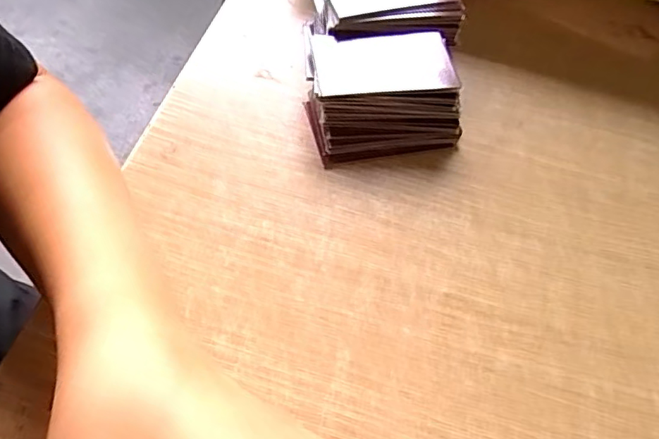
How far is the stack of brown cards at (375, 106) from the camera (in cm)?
34.2
